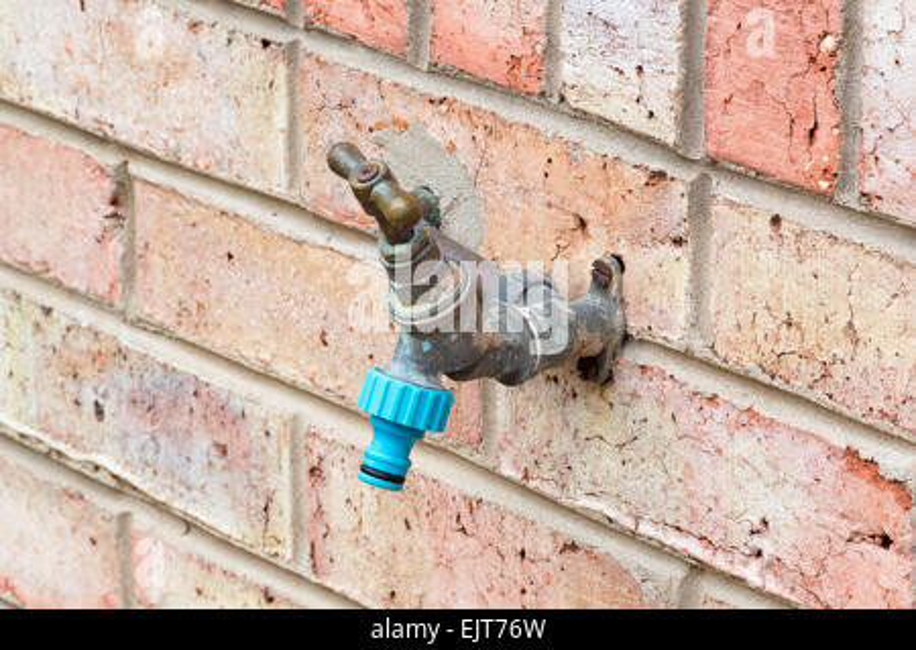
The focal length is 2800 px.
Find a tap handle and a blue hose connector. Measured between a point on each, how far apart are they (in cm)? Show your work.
Tap handle: pixel (379, 192), depth: about 111.9 cm
Blue hose connector: pixel (397, 424), depth: about 117.3 cm
Gap in the image plane: about 9.5 cm
Depth gap = 117.3 - 111.9 = 5.4 cm
Straight-line distance = sqrt(gap in the image plane^2 + depth gap^2) = sqrt(9.5^2 + 5.4^2) = 10.9 cm
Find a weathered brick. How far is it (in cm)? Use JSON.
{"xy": [509, 188], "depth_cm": 126.5}
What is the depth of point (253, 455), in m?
1.427
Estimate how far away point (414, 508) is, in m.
1.367
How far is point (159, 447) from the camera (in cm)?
148.7
